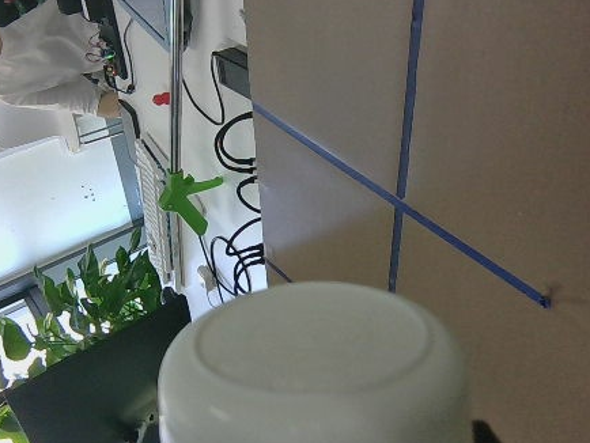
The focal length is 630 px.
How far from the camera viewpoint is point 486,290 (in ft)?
1.736

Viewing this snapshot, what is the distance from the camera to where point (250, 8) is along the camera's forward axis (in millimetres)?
641

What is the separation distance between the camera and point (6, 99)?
5.267ft

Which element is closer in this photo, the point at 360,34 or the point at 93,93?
the point at 360,34

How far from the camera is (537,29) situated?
0.391 meters

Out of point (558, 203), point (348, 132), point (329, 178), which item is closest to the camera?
point (558, 203)

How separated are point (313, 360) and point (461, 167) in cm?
40.7

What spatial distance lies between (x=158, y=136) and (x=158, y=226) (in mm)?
240

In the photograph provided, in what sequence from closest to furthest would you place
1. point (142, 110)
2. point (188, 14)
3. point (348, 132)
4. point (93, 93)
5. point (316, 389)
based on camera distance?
point (316, 389), point (348, 132), point (188, 14), point (142, 110), point (93, 93)

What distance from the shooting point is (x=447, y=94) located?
474 millimetres

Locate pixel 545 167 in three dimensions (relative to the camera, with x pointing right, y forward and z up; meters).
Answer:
(0.167, 0.428, 0.036)

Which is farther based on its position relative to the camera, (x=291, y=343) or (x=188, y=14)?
(x=188, y=14)

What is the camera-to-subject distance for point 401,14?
0.477 metres

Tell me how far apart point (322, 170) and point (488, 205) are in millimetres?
214

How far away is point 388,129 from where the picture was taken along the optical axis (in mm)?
546

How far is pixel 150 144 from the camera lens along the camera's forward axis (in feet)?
4.256

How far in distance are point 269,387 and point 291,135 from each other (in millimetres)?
589

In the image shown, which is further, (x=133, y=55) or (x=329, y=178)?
(x=133, y=55)

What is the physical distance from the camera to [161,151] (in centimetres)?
126.9

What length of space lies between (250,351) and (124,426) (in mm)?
1116

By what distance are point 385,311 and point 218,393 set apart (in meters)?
0.037

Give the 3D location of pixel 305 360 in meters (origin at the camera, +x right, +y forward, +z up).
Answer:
(0.002, 0.110, -0.024)

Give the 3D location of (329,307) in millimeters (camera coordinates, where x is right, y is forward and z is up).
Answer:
(7, 126, -17)
